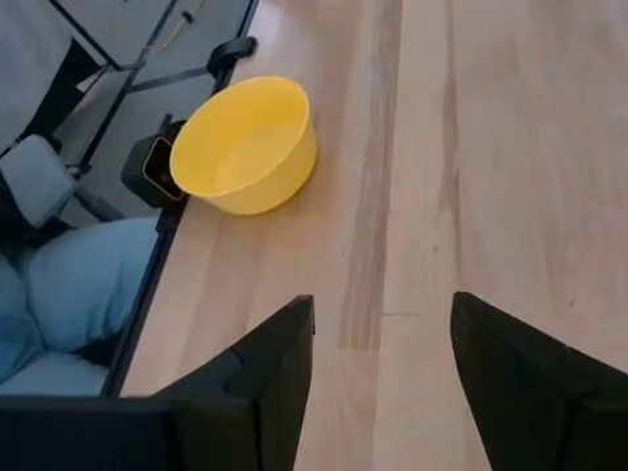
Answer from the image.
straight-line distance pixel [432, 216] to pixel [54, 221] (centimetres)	78.6
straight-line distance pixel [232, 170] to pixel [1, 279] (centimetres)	49.3
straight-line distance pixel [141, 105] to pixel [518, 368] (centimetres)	261.5
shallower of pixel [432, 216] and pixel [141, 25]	pixel [432, 216]
